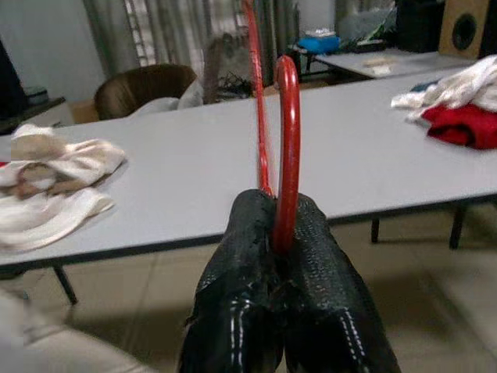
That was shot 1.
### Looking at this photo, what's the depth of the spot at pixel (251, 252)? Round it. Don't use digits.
six centimetres

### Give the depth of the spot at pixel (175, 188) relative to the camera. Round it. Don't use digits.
forty-nine centimetres

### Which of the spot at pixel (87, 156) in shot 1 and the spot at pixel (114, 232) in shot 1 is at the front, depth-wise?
the spot at pixel (114, 232) in shot 1

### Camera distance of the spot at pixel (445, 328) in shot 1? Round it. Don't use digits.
ninety-seven centimetres

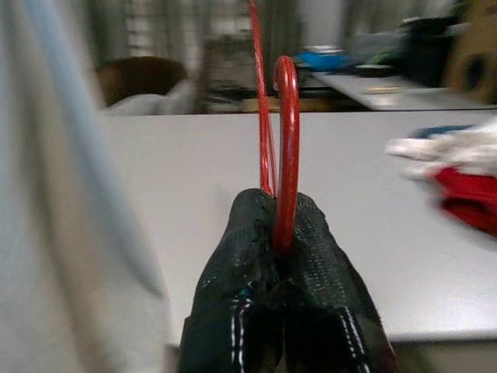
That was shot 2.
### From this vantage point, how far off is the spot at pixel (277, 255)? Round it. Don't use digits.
six centimetres

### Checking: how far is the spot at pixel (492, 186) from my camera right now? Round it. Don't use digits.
thirty-eight centimetres

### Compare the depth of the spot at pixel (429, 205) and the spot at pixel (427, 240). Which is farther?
the spot at pixel (429, 205)

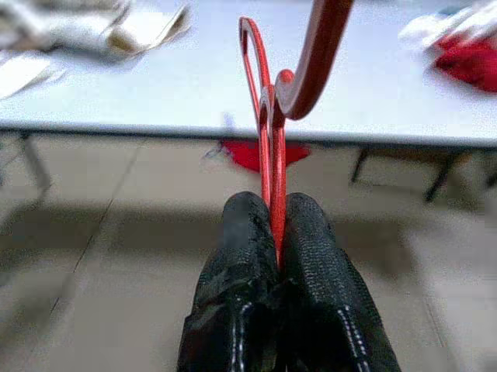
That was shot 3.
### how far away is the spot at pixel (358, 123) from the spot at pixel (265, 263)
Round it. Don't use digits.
thirty-two centimetres

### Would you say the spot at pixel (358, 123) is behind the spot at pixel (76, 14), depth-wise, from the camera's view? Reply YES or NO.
NO

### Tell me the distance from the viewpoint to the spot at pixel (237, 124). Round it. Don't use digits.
thirty-four centimetres

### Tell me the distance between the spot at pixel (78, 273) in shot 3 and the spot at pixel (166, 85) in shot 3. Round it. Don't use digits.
eighty-one centimetres

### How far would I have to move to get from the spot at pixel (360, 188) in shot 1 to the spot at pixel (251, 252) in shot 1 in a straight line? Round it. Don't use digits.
thirty-nine centimetres

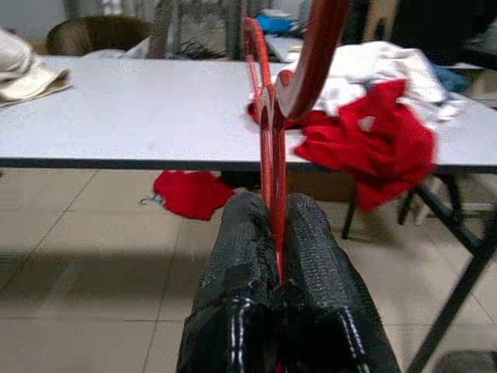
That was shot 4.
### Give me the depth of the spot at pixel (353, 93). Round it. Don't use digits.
forty-seven centimetres

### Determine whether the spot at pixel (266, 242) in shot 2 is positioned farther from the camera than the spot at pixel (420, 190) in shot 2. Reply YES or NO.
NO

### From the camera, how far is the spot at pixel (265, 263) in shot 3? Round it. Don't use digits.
six centimetres

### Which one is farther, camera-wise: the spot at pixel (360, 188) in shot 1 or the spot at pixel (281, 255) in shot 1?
the spot at pixel (360, 188) in shot 1

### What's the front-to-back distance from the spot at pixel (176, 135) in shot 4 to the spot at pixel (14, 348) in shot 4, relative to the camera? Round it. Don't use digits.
forty-one centimetres

